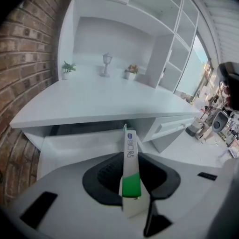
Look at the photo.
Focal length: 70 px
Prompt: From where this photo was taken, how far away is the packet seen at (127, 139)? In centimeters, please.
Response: 12.0 centimeters

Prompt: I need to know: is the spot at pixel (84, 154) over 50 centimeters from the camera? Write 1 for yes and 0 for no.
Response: 0

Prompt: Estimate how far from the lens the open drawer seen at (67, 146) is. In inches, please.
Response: 9.4 inches

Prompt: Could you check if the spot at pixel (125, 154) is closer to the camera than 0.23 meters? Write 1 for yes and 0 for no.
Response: 1

